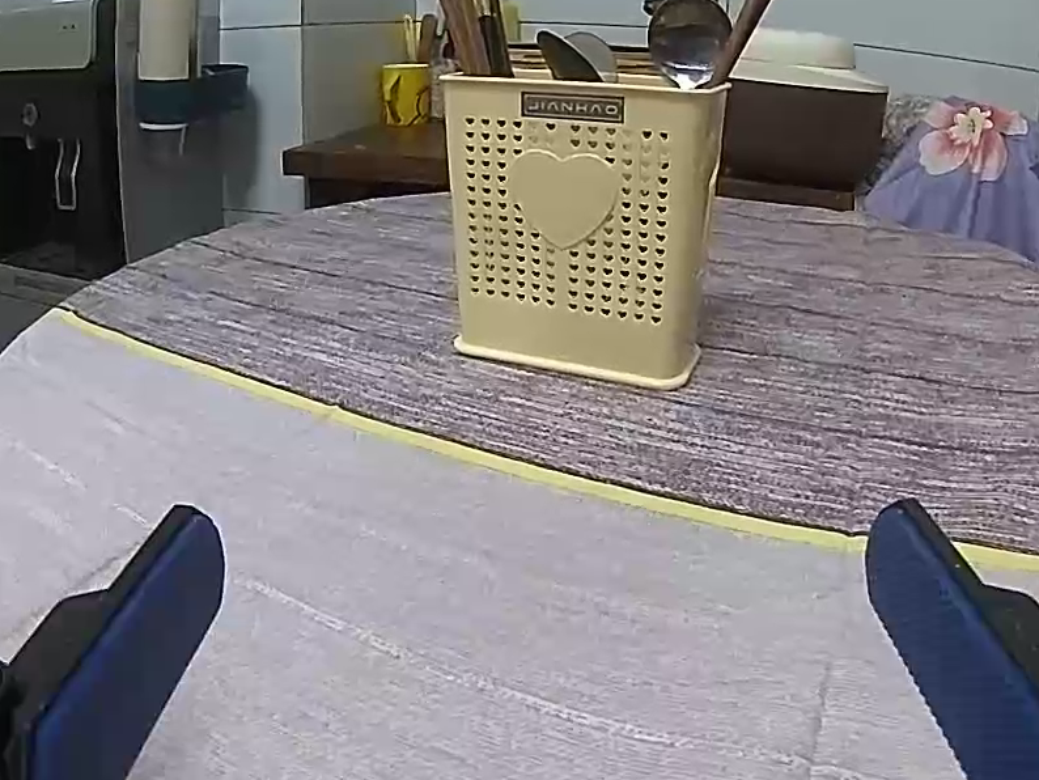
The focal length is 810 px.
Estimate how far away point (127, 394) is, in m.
0.38
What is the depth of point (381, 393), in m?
0.40
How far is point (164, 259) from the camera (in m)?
0.60
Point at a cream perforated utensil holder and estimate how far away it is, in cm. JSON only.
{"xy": [581, 189], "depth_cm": 39.5}
